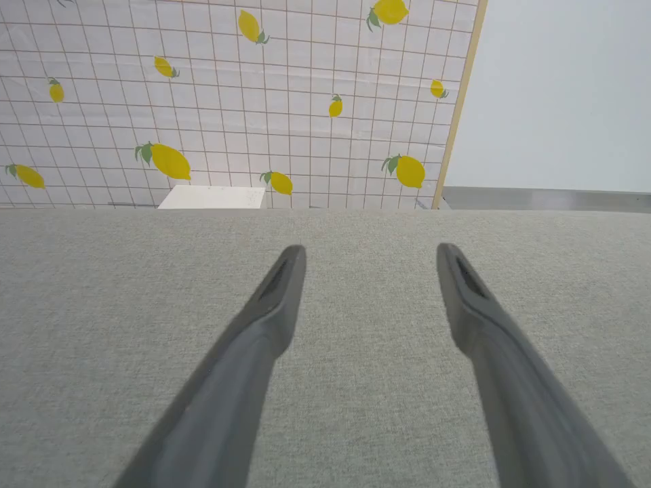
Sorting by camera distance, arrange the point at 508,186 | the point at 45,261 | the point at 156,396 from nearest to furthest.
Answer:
1. the point at 156,396
2. the point at 45,261
3. the point at 508,186

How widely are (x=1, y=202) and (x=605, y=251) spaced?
3.774ft

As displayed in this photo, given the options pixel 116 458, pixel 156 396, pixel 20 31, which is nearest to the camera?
pixel 116 458

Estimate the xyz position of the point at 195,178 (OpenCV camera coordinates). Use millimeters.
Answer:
(-296, -151, 788)

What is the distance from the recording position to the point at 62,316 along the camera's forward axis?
22.1cm

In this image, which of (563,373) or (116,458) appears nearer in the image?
(116,458)

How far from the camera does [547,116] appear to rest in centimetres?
88.9

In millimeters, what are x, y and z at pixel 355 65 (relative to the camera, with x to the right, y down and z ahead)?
(59, -358, 651)

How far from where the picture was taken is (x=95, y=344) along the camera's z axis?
0.670 feet

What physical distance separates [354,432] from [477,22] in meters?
0.738

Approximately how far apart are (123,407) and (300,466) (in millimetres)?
93

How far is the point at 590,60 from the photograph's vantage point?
80.3 centimetres

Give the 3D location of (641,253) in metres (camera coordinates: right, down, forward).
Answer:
(0.332, 0.010, 0.316)

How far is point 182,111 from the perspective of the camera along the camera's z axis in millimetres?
700

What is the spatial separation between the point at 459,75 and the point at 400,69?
127 millimetres

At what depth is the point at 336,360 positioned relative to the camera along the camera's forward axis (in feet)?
0.649

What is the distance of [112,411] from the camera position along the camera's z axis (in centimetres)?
17.2

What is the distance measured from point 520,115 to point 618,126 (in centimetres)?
33.9

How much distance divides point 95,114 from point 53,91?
0.081 meters

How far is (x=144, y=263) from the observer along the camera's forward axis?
0.265 m

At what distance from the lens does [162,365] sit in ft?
0.635

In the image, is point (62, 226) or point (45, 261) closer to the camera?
point (45, 261)

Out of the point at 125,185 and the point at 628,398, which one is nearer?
the point at 628,398
